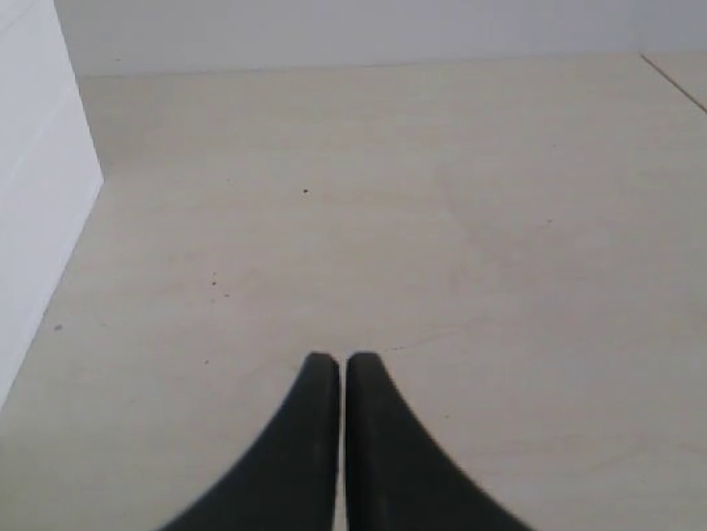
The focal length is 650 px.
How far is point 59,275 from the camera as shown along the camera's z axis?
391mm

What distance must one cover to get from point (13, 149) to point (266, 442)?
1.060 ft

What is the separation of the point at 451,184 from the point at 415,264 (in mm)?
100

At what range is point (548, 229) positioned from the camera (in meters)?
0.420

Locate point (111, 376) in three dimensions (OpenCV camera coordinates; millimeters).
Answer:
(-121, 55, 328)

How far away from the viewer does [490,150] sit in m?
0.507

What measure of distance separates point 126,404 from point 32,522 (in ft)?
0.207

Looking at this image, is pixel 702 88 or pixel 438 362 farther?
pixel 702 88

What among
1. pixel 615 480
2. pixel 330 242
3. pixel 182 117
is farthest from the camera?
pixel 182 117

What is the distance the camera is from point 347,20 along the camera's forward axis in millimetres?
621

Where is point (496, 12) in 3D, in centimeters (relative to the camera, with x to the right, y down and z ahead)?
(14.0, -24.9, 62.8)

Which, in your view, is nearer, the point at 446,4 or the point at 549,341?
the point at 549,341

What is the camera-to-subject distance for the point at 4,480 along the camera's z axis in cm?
28.2

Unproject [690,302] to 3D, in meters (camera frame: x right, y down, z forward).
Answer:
(0.185, 0.020, 0.362)

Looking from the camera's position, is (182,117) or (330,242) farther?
(182,117)

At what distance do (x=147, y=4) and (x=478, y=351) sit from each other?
0.467 m

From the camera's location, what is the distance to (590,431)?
29.5 cm

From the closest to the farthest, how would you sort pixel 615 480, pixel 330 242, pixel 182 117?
pixel 615 480 < pixel 330 242 < pixel 182 117

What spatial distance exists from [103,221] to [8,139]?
0.344 feet

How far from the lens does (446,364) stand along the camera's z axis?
32.8cm

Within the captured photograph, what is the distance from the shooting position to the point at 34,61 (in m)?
0.381

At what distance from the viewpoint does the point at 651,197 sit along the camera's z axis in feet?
1.469

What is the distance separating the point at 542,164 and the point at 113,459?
0.354m
